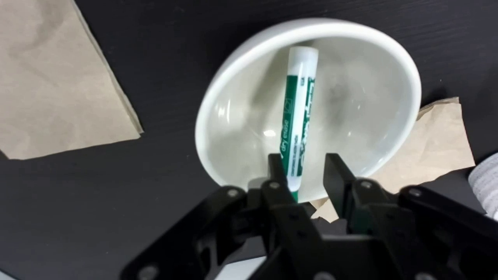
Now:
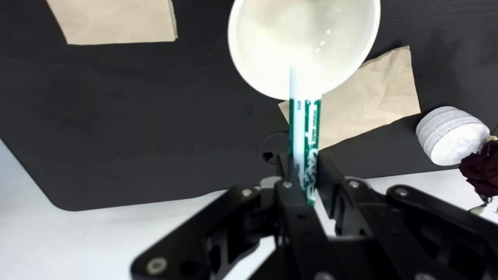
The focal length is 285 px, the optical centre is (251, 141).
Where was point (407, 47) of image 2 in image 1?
[455, 99]
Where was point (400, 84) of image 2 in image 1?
[446, 138]
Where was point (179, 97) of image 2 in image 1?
[163, 189]
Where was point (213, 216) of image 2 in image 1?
on the gripper
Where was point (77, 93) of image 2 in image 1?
[39, 204]
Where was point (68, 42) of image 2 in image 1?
[9, 157]
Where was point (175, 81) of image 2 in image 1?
[153, 175]
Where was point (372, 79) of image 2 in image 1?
[408, 137]
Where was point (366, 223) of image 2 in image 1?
on the gripper
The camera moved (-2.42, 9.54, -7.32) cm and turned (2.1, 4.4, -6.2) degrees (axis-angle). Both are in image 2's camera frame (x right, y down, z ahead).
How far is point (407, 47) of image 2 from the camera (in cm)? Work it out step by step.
Same point in image 1: (455, 99)
Lens distortion: small
With the camera's turn undone = (455, 99) rotated by (-2.1, -4.4, 6.2) degrees = (426, 131)
Disparity in y = 131 - 47 = 84 px
Pixels from centre = 131 - 141 = -10 px
Depth = (focal length * move down - pixels from centre * move ahead) / disparity = (285 * 9.54 - (-10) * (-7.32)) / 84 = (2718.9 - 73.2) / 84 = 2645.7 / 84 = 31.5 cm
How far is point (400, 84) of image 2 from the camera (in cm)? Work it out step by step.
Same point in image 1: (446, 138)
Lens distortion: small
With the camera's turn undone = (446, 138) rotated by (-2.1, -4.4, 6.2) degrees = (414, 167)
Disparity in y = 167 - 84 = 83 px
Pixels from centre = 167 - 141 = 26 px
Depth = (focal length * move down - pixels from centre * move ahead) / disparity = (285 * 9.54 - 26 * (-7.32)) / 83 = (2718.9 - (-190.32)) / 83 = 2909.22 / 83 = 35.1 cm
